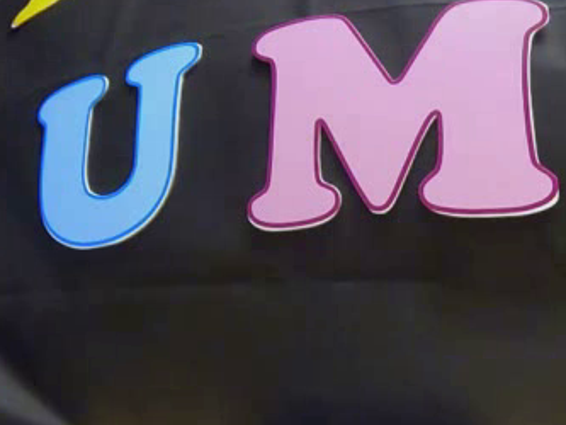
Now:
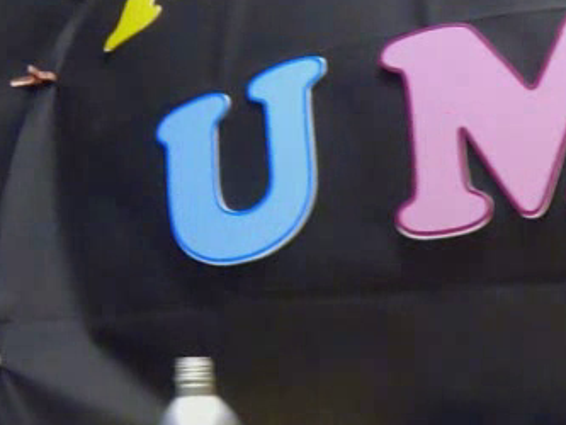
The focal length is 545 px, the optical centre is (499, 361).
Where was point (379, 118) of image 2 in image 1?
[247, 106]
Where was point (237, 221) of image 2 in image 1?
[99, 205]
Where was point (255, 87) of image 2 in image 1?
[134, 70]
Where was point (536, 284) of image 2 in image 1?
[384, 281]
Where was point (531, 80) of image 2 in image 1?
[395, 74]
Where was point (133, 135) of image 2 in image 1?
[18, 113]
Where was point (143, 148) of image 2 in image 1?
[25, 127]
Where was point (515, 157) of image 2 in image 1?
[369, 151]
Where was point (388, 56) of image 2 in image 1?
[261, 45]
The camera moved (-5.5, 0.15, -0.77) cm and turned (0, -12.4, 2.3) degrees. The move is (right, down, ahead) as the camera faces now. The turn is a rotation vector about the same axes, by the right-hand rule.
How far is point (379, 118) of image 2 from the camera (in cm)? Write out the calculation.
Match in image 1: (247, 106)
Lens distortion: too large to triangulate
Depth by eye ≈ 67.8 cm
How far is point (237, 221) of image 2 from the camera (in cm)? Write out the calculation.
Match in image 1: (99, 205)
Lens distortion: too large to triangulate
Depth by eye ≈ 76.7 cm
